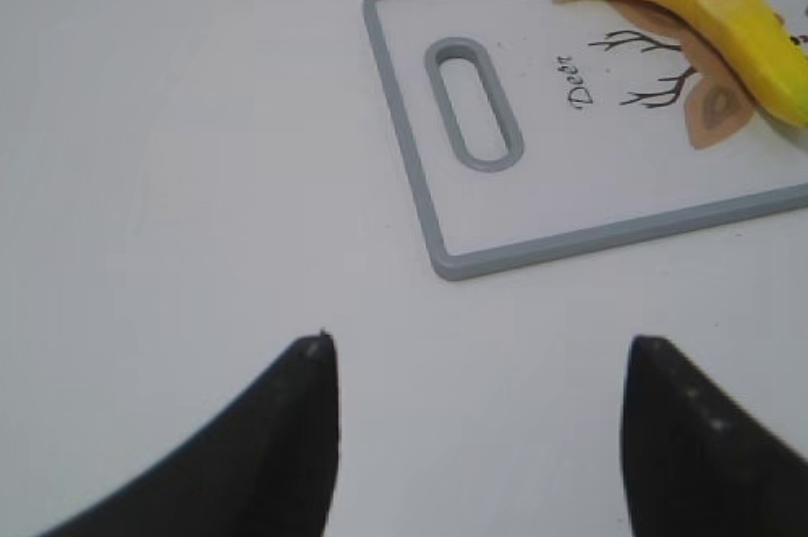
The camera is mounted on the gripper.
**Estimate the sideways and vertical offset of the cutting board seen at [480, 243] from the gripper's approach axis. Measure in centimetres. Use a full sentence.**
The alignment correction needed for the cutting board seen at [480, 243] in the gripper's frame is 0.3 cm right and 9.5 cm down.

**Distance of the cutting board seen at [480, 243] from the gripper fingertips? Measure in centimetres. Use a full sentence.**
The straight-line distance between the gripper tips and the cutting board seen at [480, 243] is 28.2 cm.

